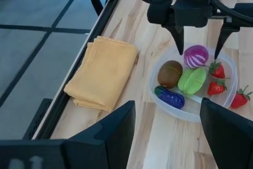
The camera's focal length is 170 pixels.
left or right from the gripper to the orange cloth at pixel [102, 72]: left
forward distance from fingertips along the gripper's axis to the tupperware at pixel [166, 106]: 18.7 centimetres
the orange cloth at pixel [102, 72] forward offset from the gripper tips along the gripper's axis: 30.1 centimetres
